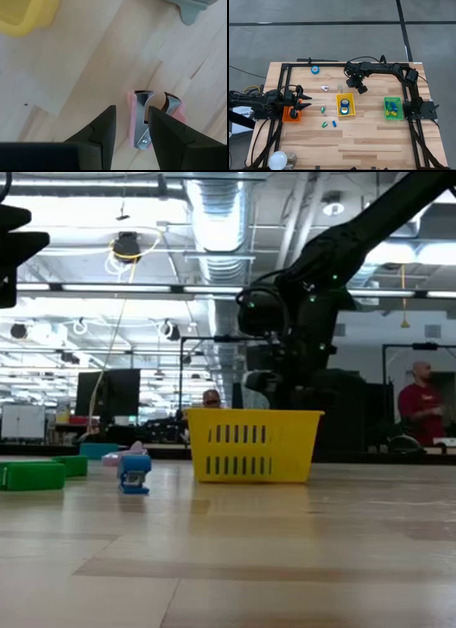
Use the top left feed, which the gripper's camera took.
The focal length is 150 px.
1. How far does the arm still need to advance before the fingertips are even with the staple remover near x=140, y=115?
1.6 cm
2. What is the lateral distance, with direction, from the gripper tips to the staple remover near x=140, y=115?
right: 0.8 cm
